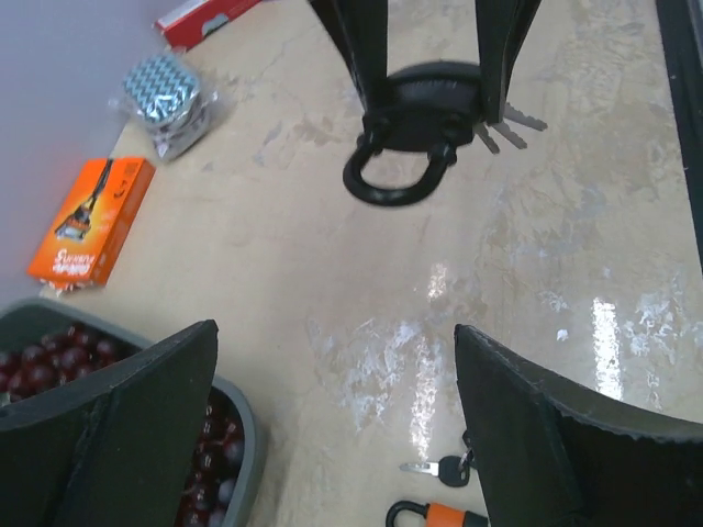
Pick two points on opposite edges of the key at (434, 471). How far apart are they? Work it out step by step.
Actual span ≈ 4.7 cm
Edge pixels: (409, 471), (469, 471)
Span in the image = 469 - 409 = 60 px
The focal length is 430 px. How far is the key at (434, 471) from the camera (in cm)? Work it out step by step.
Distance from the camera = focal length × actual span / span in the image = 430 × 4.7 / 60 = 33.7 cm
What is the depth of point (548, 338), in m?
0.36
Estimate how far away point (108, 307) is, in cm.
48.8
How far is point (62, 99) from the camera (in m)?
0.55
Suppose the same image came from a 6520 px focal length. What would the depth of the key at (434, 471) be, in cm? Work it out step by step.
Distance from the camera = focal length × actual span / span in the image = 6520 × 4.7 / 60 = 510.7 cm
